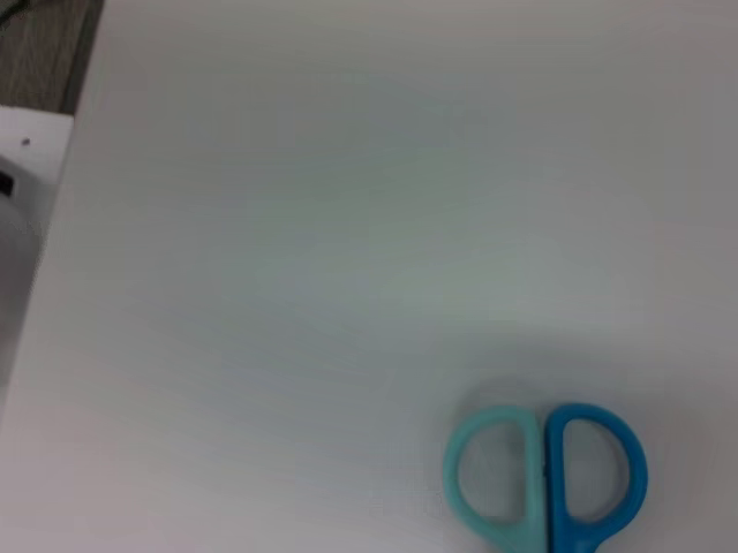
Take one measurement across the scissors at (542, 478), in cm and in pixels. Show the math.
Actual size: about 5.3 cm
Edge pixels: (443, 478), (647, 478)
Size in pixels = 647 - 443 = 204 px
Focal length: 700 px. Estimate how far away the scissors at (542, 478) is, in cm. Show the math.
Distance from the camera = focal length * actual size / size in pixels = 700 * 5.3 / 204 = 18.2 cm
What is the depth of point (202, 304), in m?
0.203
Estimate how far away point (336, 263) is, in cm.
20.2
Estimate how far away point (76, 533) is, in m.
0.194
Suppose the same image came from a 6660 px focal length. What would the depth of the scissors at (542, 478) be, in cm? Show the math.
Distance from the camera = focal length * actual size / size in pixels = 6660 * 5.3 / 204 = 173.0 cm
